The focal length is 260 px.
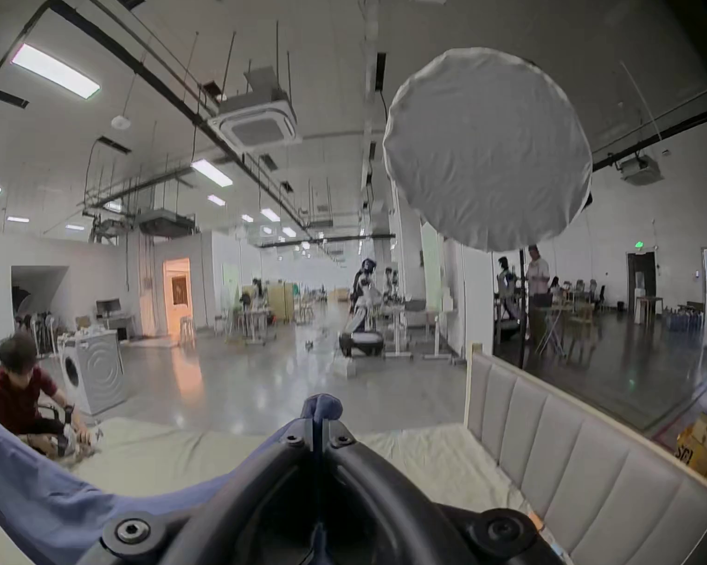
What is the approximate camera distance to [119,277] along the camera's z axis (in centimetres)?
576.4

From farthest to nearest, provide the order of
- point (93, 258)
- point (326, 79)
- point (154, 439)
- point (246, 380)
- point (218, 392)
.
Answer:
point (93, 258)
point (326, 79)
point (246, 380)
point (218, 392)
point (154, 439)

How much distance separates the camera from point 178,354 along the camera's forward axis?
4.401 meters

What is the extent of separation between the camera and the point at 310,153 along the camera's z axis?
6929 mm

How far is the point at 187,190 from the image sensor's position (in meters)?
6.809

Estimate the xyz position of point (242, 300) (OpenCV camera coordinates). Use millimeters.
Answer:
(-2748, 406, 6128)

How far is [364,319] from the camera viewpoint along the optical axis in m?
4.295

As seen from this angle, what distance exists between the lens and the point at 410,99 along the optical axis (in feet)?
2.691

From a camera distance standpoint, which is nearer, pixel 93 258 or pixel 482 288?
pixel 482 288

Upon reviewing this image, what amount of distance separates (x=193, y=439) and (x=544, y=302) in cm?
446.1

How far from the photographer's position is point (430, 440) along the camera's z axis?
37.67 inches

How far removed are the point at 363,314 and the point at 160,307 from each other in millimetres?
6212

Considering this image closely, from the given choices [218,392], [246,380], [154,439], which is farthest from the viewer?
[246,380]

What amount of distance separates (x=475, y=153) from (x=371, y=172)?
715.5 centimetres

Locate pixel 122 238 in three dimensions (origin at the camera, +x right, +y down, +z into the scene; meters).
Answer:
(-6.920, -1.572, 5.861)

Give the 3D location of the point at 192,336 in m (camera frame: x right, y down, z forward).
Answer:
(-4.218, 1.355, 5.931)

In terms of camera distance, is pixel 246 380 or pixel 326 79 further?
pixel 326 79

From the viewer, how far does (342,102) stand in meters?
5.020

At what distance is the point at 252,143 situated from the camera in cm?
326.0

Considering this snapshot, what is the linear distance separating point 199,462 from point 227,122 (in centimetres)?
345.4

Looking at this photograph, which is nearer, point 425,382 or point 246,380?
point 425,382

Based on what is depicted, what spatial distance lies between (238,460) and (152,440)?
19.41 inches

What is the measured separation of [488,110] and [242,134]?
3266mm
